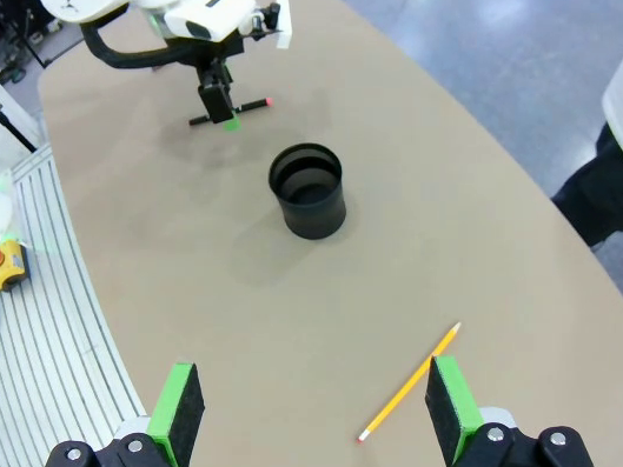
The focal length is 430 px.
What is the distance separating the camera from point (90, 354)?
0.658 m

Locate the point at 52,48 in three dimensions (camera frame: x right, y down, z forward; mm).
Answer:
(-1721, -1252, 2307)

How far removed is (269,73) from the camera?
67.1 centimetres

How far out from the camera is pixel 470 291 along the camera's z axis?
49.7 cm

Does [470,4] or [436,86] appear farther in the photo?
[470,4]

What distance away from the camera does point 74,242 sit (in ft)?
2.440

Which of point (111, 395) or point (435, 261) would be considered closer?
point (435, 261)

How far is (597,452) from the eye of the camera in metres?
0.394

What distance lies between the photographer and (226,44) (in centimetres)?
45.4

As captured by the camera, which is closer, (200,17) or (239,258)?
(200,17)

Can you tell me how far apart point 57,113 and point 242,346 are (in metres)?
0.593

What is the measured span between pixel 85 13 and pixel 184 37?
0.112 meters

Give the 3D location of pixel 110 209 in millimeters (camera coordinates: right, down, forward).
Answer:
(-308, -38, 606)

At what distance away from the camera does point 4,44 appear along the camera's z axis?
2.455 m

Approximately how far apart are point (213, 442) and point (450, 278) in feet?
1.153

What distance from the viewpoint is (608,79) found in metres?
1.769

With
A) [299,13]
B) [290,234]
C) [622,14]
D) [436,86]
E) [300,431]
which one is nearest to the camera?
[300,431]

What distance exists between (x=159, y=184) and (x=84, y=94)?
30.9 cm

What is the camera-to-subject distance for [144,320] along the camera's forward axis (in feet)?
1.743

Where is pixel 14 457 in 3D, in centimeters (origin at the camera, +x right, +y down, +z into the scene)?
(-56.3, 41.9, 59.0)

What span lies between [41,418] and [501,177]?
2.834 ft

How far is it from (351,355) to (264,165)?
0.289 m

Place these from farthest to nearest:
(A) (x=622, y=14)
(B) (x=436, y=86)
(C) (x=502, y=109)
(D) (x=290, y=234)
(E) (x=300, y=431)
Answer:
(A) (x=622, y=14), (C) (x=502, y=109), (B) (x=436, y=86), (D) (x=290, y=234), (E) (x=300, y=431)
